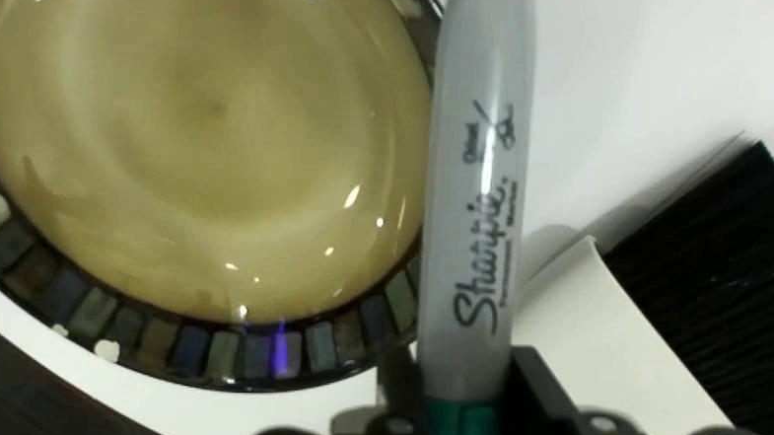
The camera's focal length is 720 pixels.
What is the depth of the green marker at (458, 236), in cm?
15.0
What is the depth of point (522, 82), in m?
0.144
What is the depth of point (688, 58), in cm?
23.6
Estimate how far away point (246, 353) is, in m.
0.304
